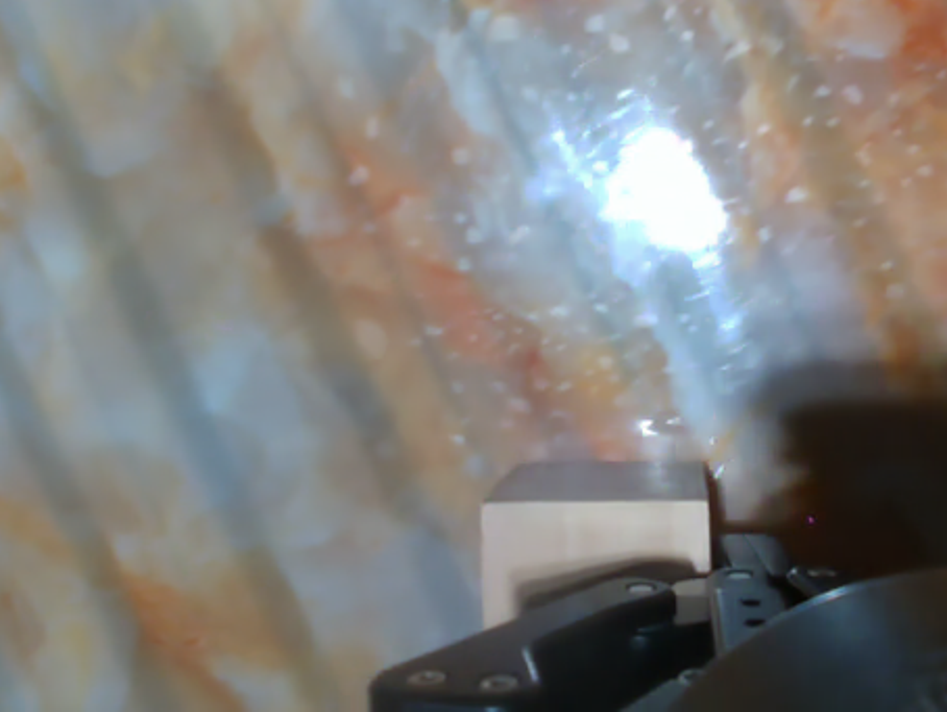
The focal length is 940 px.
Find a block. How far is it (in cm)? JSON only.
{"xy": [583, 516], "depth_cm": 18.9}
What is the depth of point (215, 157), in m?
0.25
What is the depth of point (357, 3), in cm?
24.6
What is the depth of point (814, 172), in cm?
23.4
